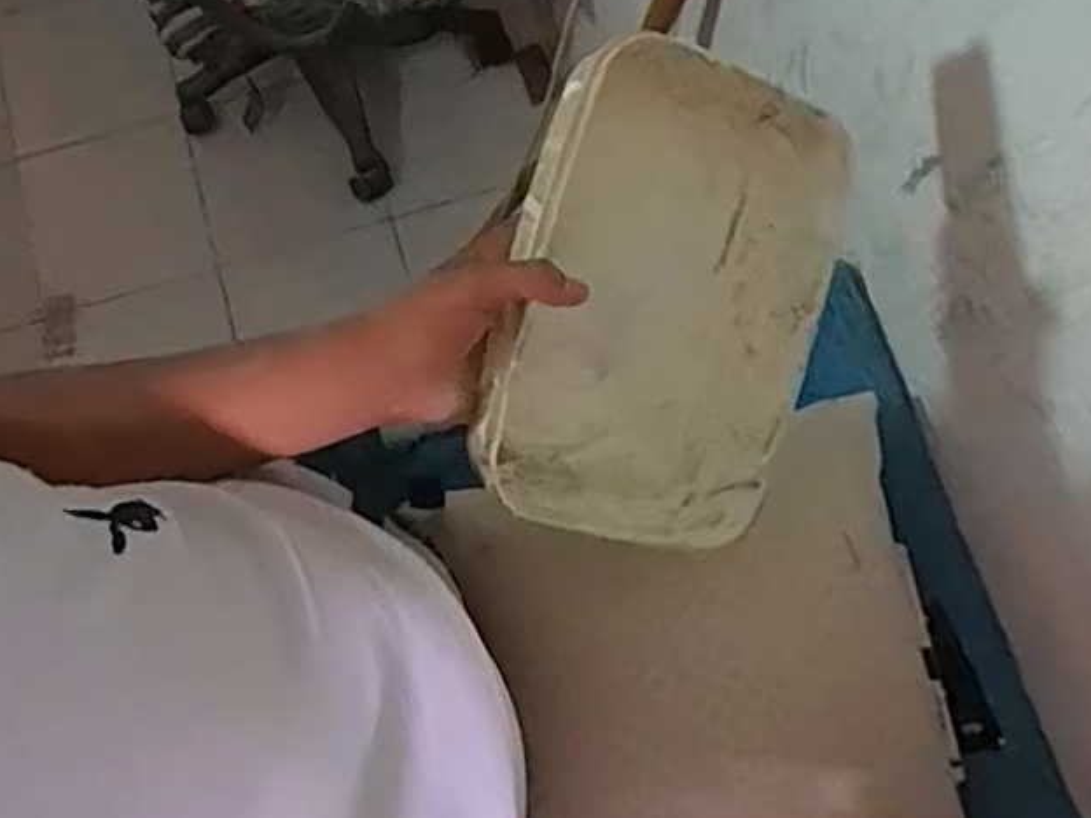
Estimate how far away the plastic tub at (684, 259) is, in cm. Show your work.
Opposite edges: (730, 63), (589, 534)
True span ≈ 28.6 cm
Apparent span = √((730 − 589)² + (534 − 63)²) = 492 px
Focal length ≈ 980 px
Depth = focal length × true span / apparent span = 980 × 28.6 / 492 = 57.0 cm
